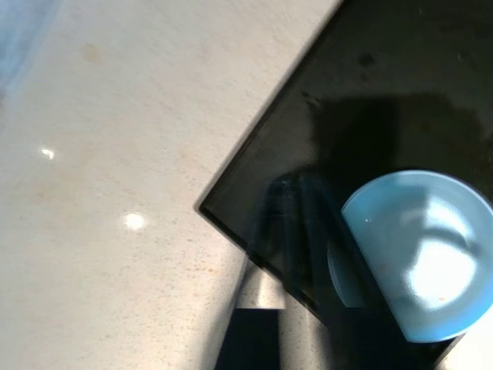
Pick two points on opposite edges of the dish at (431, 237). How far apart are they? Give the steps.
Actual span ≈ 12.3 cm
Endpoints: (398, 172), (474, 322)
Apparent span = √((474 − 398)² + (322 − 172)²) = 168 px
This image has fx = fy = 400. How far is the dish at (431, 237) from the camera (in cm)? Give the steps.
Distance from the camera = focal length × actual span ÷ apparent span = 400 × 12.3 ÷ 168 = 29.3 cm
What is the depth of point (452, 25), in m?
0.332
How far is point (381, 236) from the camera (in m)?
0.336
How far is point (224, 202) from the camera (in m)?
0.389
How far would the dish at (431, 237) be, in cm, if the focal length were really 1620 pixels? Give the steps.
Distance from the camera = focal length × actual span ÷ apparent span = 1620 × 12.3 ÷ 168 = 118.6 cm
